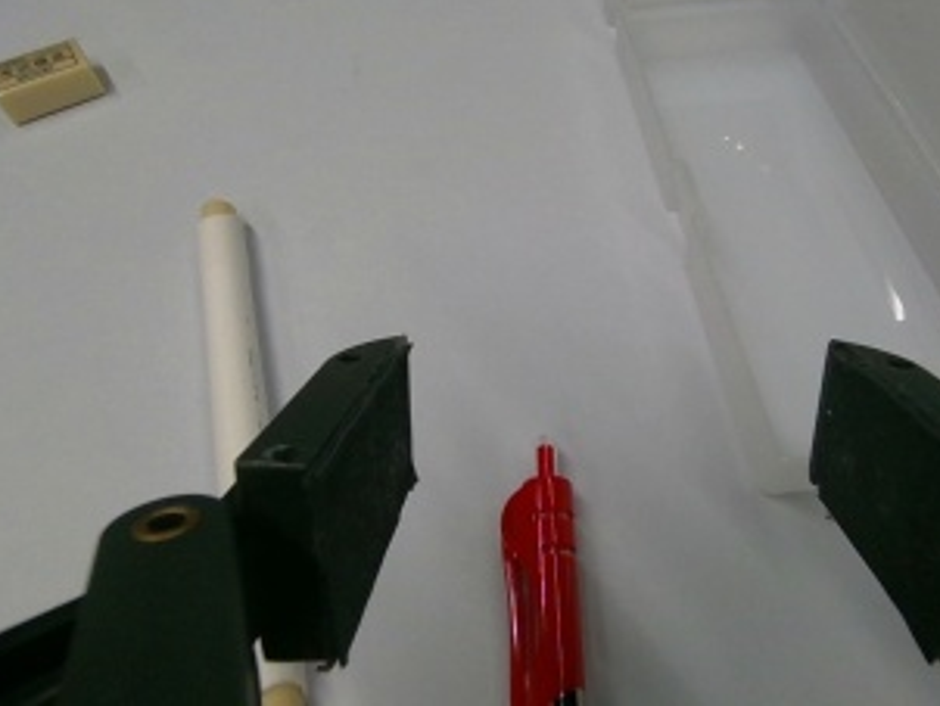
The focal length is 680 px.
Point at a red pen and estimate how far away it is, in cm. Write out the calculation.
Location: (543, 580)
Edge pixels: (507, 577), (578, 572)
Size in the image = √((578 - 507)² + (577 - 572)²) = 71 px
Actual size ≈ 1.5 cm
Distance = focal length × actual size / size in the image = 680 × 1.5 / 71 = 14.4 cm
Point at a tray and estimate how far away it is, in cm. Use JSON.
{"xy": [757, 160], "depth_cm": 22.1}
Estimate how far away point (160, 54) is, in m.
0.27
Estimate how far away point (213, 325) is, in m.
0.18
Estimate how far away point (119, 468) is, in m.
0.17
